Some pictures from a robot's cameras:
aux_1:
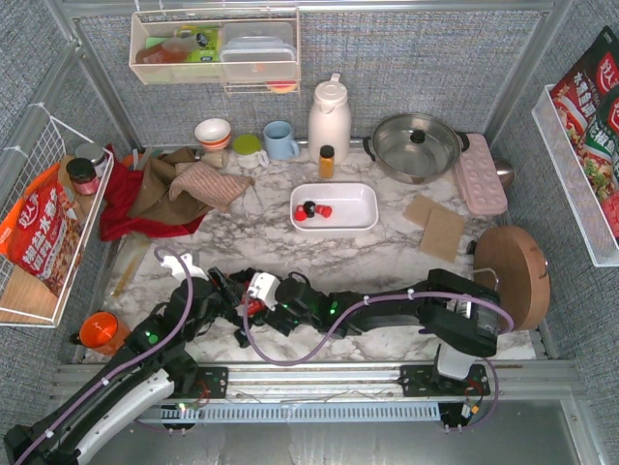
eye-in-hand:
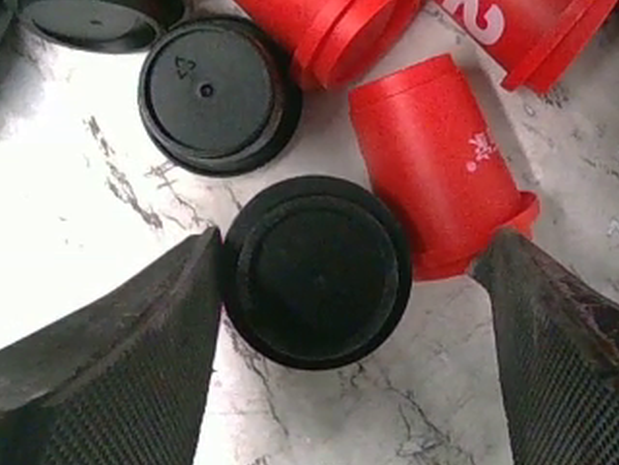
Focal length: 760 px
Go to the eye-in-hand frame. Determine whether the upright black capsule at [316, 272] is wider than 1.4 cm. yes
